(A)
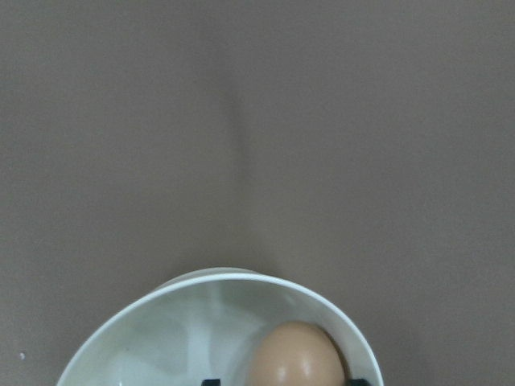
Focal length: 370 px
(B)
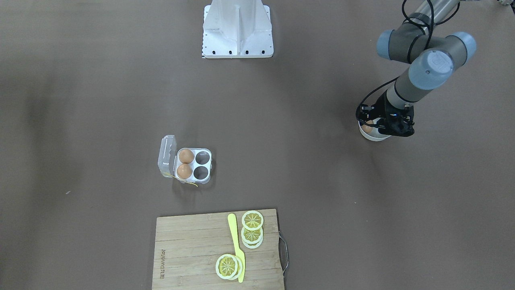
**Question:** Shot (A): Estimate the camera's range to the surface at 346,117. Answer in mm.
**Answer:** 172 millimetres

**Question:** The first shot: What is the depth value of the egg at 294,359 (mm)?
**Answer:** 152 millimetres

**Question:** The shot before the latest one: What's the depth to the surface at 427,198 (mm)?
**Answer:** 178 millimetres

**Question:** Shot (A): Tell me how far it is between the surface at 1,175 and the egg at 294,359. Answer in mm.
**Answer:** 153 millimetres

